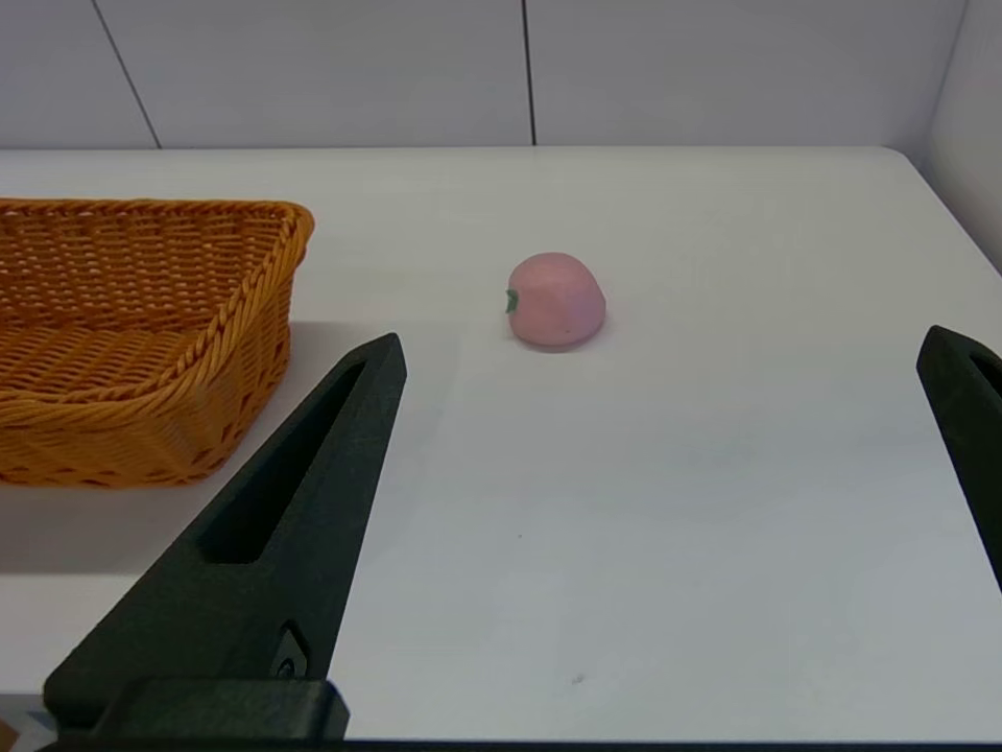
the peach at (555,298) ↔ the basket at (106,333) distance	12.2 inches
breadth of the peach at (555,298)	2.5 inches
depth at the basket at (106,333)	17.7 inches
